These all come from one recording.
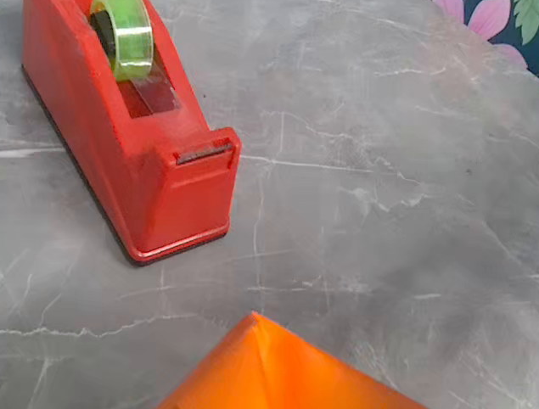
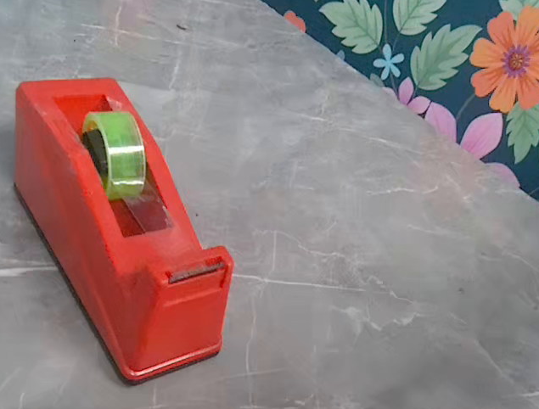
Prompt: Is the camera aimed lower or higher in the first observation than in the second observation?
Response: lower

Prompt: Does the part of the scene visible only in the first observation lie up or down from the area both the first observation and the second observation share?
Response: down

